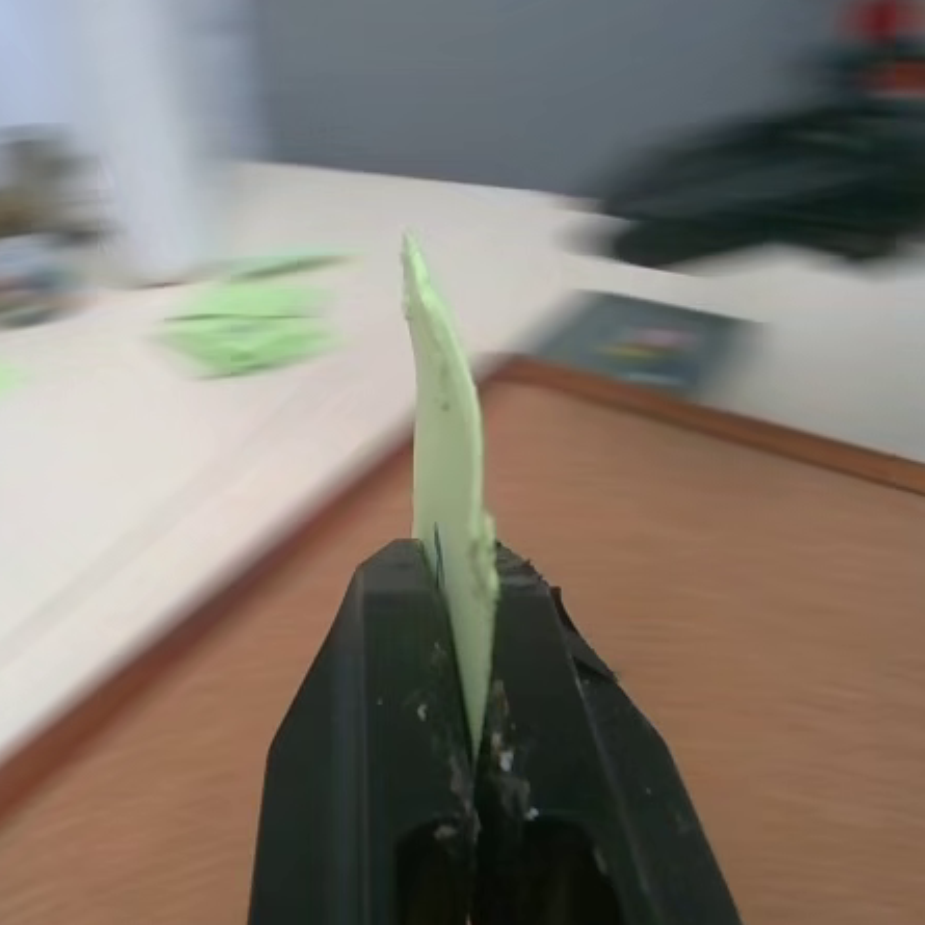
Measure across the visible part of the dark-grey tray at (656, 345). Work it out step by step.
Real span ≈ 9.1 cm
Edge pixels: (560, 323), (724, 361)
Span in pixels = √((724 - 560)² + (361 - 323)²) = 168 px
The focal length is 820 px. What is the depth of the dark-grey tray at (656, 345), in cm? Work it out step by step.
Distance = focal length · real span / span in pixels = 820 · 9.1 / 168 = 44.4 cm
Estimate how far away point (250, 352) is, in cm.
47.9
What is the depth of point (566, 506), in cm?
31.1
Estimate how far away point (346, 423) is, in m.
0.40
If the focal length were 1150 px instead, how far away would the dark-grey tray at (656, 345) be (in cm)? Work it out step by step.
Distance = focal length · real span / span in pixels = 1150 · 9.1 / 168 = 62.3 cm
